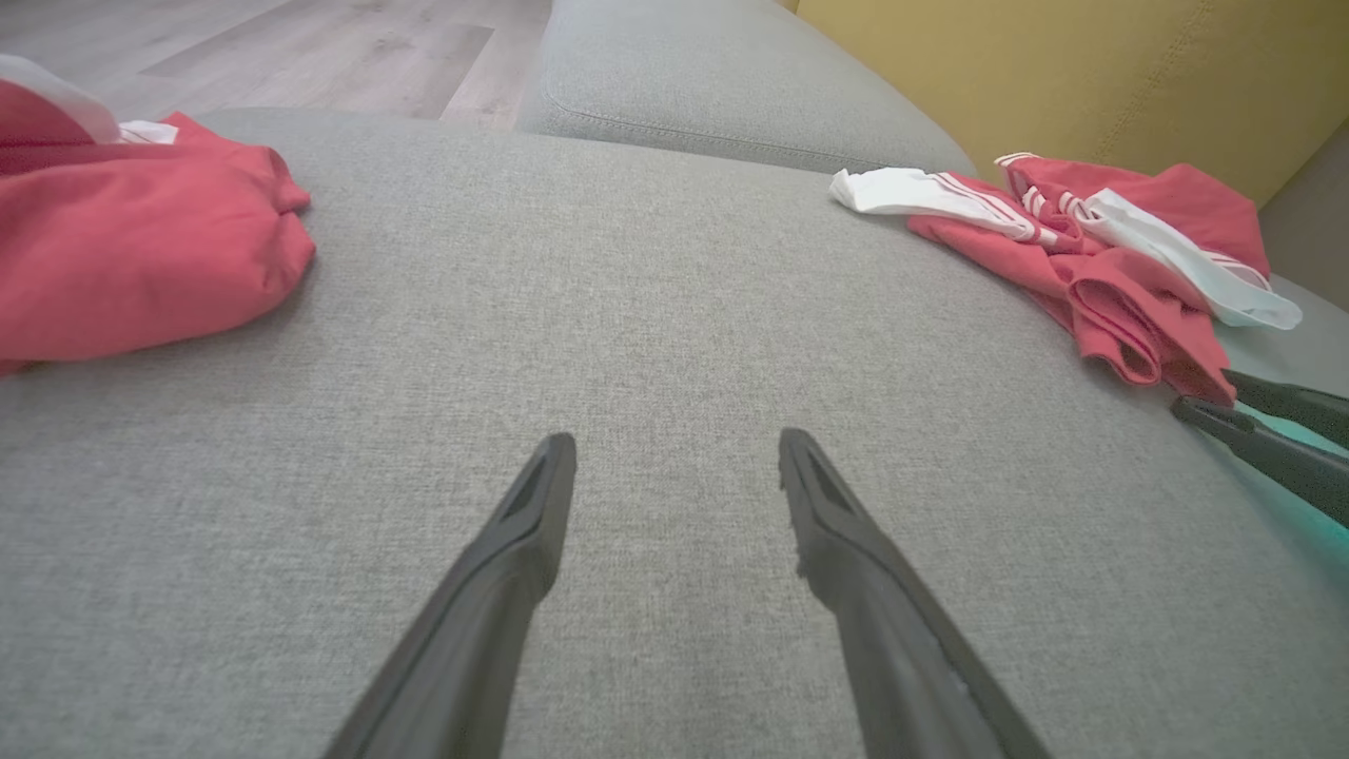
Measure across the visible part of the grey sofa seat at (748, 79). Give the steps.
Real span ≈ 49.5 cm
Edges: (541, 51), (907, 101)
Span in pixels = √((907 − 541)² + (101 − 51)²) = 369 px
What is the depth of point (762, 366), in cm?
20.2
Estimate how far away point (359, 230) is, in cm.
22.3
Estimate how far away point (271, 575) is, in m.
0.126
